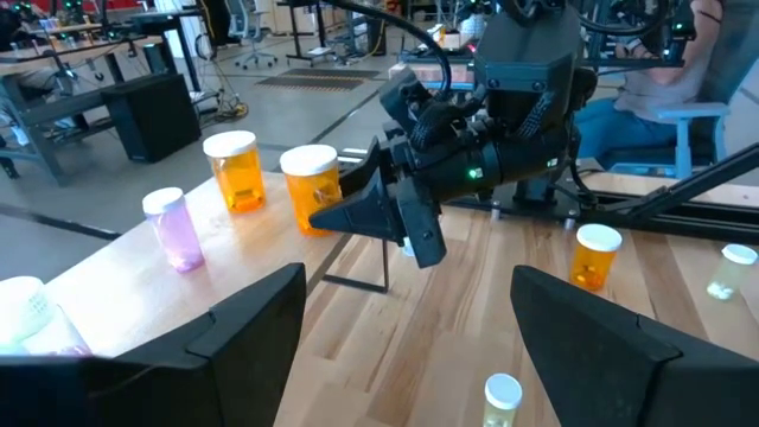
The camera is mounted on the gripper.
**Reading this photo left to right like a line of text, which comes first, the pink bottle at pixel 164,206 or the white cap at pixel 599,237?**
the pink bottle

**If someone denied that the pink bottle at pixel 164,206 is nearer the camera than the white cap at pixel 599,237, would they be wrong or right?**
wrong

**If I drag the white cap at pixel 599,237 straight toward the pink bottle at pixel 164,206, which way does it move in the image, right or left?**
left

